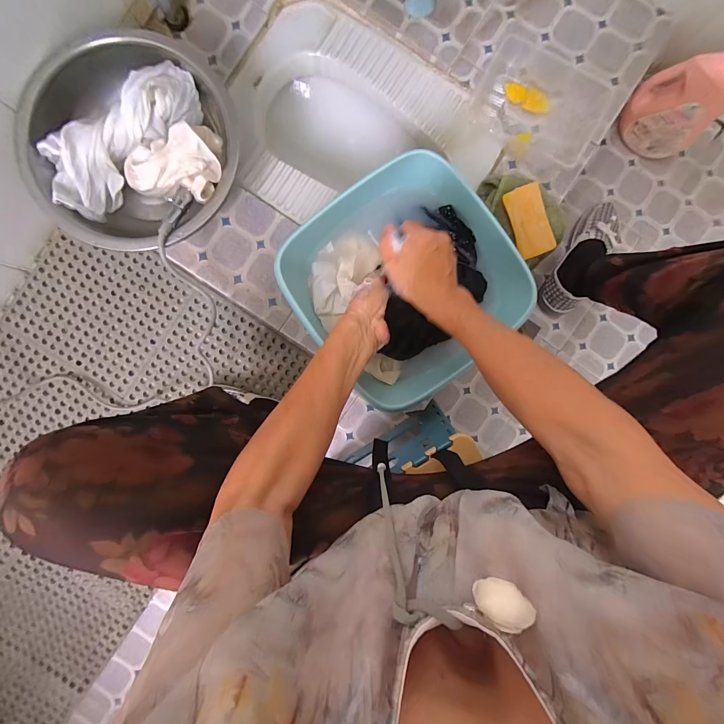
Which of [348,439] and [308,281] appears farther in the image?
[348,439]

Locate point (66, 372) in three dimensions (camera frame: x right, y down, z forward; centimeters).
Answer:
(-62.3, 2.3, 72.8)

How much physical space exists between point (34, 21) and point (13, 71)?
0.07m

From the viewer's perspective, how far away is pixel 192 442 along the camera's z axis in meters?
0.35

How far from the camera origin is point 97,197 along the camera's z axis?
54.5cm

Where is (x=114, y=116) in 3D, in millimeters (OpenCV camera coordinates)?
(-370, -367, 518)

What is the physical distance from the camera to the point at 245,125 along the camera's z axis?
24.74 inches

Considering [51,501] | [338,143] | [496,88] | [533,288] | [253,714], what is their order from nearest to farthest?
[253,714] → [51,501] → [533,288] → [496,88] → [338,143]

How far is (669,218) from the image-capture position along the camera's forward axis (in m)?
0.74

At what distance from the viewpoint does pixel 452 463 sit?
0.42 meters

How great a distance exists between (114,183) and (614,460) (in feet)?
2.44

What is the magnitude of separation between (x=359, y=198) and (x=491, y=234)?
213mm

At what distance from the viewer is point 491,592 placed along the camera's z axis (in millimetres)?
191

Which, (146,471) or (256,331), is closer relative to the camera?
(146,471)

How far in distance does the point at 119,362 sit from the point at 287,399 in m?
0.57

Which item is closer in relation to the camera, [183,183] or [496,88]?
[183,183]

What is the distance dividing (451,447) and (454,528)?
0.919 feet

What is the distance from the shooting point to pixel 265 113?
650 mm

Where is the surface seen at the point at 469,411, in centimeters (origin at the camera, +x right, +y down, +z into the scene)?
(23.2, 10.8, 75.0)

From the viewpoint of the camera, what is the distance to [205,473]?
35.2 centimetres

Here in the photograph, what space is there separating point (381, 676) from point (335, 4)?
0.93 meters

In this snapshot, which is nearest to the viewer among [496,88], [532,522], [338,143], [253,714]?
[253,714]

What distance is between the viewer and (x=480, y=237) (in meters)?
0.55
